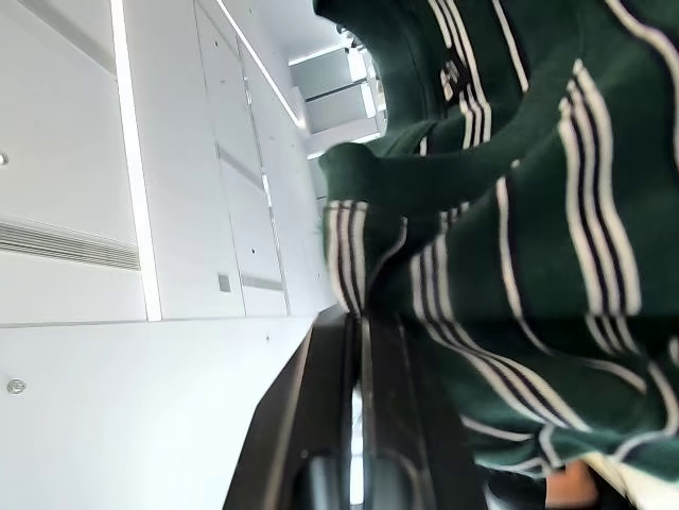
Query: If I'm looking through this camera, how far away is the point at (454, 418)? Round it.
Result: Approximately 6 cm
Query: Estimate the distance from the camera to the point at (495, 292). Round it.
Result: Approximately 8 cm
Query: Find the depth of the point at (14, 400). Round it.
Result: Approximately 106 cm
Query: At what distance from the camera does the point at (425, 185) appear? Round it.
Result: Approximately 10 cm
